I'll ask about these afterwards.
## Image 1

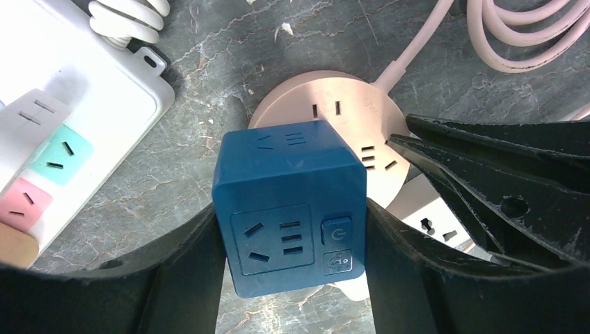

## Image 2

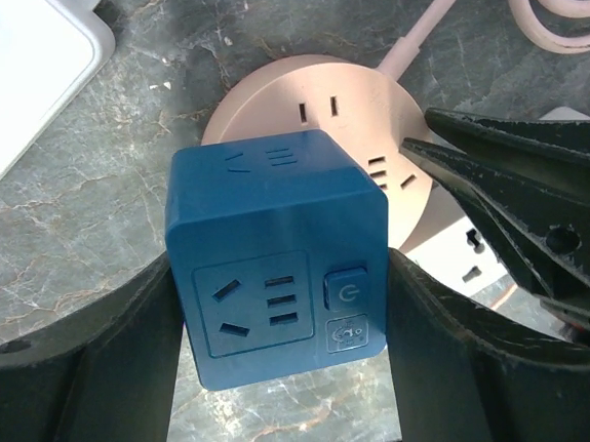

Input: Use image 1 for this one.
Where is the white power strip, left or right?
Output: left
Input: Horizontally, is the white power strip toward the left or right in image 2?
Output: left
